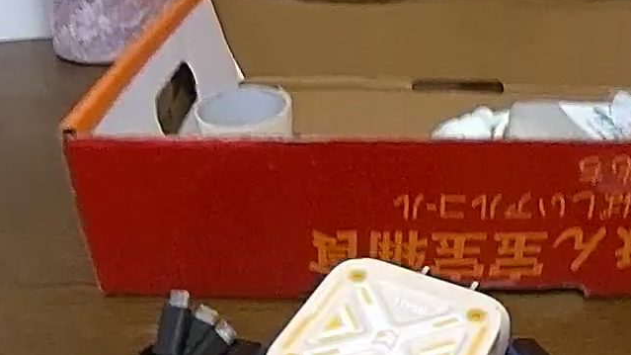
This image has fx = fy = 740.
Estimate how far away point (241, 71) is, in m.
0.472
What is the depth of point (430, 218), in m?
0.259
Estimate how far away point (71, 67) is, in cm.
52.4
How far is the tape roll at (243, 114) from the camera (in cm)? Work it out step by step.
Physical size ≈ 4.8 cm
Edges: (192, 111), (292, 111)
Size in the image = 292 - 192 = 100 px
Distance from the camera = focal length · physical size / size in the image = 740 · 4.8 / 100 = 35.5 cm
